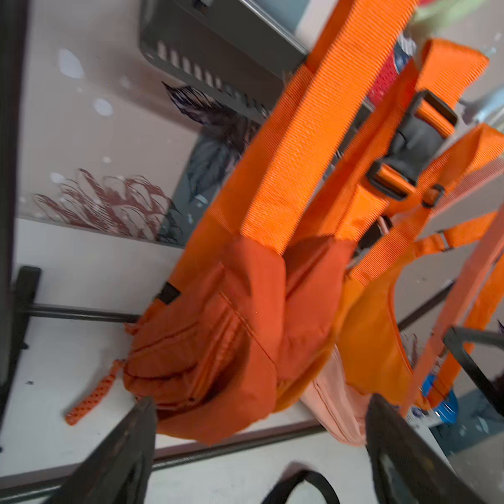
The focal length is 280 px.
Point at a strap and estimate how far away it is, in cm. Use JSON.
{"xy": [377, 19], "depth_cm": 15.7}
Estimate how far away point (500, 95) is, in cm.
24.4
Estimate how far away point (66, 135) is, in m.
0.45
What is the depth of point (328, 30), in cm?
16.8
